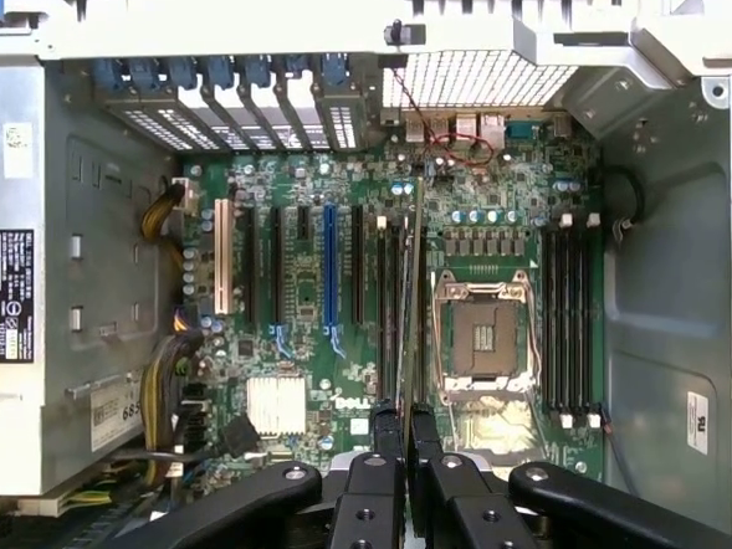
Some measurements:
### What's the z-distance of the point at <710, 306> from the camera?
24.4cm.

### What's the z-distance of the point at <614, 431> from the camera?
35.4cm.

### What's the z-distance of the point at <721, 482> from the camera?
23.6cm.

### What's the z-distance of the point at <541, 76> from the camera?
28.2cm.

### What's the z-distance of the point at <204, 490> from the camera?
36.8cm.

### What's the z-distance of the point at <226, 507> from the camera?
8.7cm.

